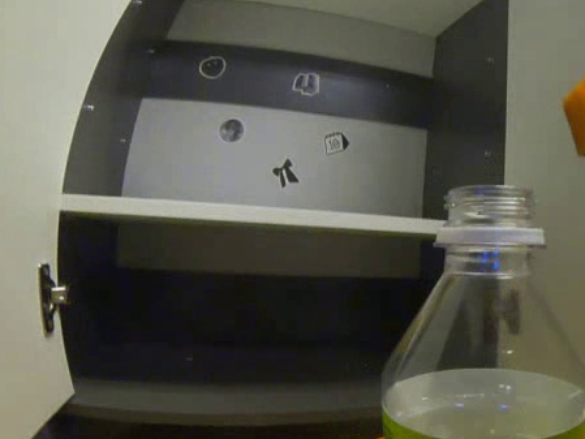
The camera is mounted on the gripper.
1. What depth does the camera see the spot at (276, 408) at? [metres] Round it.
0.36
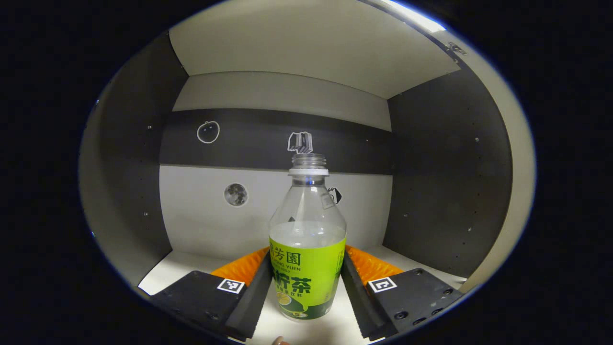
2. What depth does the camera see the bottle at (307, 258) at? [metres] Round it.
0.08
